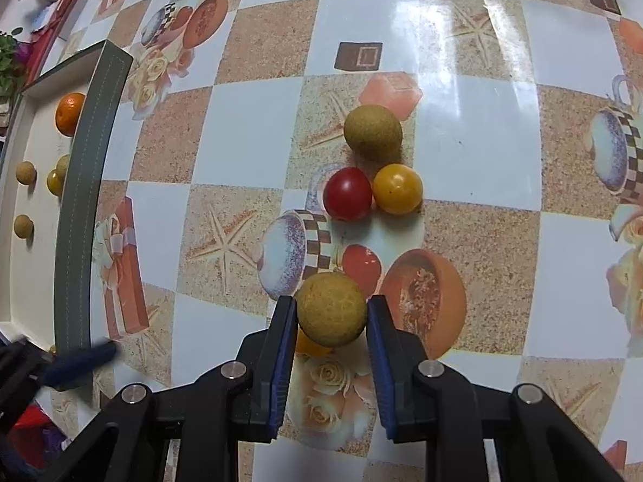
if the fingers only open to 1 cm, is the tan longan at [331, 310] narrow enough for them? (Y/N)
N

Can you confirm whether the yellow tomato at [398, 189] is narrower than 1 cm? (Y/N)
N

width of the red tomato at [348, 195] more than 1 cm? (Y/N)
Y

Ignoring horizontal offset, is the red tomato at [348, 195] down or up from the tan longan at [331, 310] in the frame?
Up

